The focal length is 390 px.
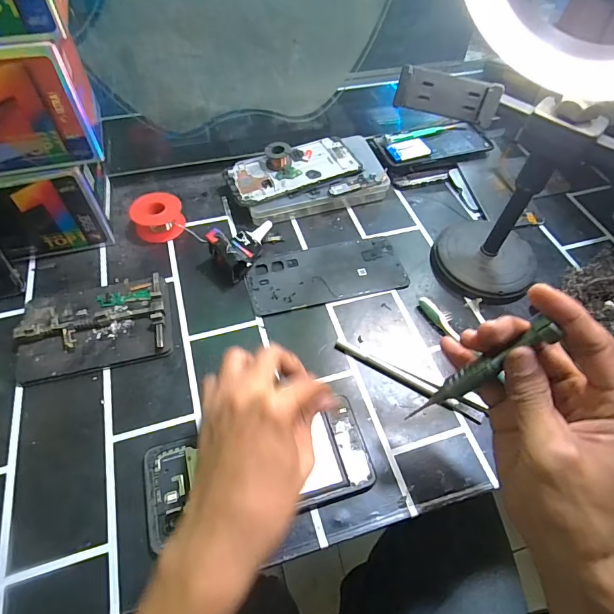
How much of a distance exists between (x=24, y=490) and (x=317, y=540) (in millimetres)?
219

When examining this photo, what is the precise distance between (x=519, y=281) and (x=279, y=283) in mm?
244

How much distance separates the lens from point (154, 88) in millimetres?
416

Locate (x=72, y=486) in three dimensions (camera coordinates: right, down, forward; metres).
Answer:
(-0.174, 0.133, 0.293)

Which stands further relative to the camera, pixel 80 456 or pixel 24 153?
pixel 24 153

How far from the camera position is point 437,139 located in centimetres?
54.1

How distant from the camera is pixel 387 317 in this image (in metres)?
0.391

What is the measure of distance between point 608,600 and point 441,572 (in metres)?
0.381

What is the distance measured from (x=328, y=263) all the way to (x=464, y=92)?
0.195 m

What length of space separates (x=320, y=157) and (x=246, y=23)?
0.154 metres

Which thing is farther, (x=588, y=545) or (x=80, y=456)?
(x=80, y=456)

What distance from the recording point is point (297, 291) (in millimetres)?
400

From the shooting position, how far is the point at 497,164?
0.511 m

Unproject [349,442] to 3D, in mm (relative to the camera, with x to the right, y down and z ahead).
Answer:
(34, 107, 313)

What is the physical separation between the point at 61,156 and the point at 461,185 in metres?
0.441

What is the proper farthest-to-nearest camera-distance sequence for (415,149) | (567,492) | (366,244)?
1. (415,149)
2. (366,244)
3. (567,492)

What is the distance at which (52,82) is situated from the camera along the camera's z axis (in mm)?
303

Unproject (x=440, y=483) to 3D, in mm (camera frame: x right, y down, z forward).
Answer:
(104, 138, 308)

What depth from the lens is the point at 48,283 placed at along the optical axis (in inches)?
16.06

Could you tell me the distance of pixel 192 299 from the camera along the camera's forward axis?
397mm

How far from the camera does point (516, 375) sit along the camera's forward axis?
21.9cm

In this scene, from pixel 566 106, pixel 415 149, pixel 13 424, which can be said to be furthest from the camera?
pixel 415 149

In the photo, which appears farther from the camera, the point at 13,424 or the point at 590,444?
the point at 13,424
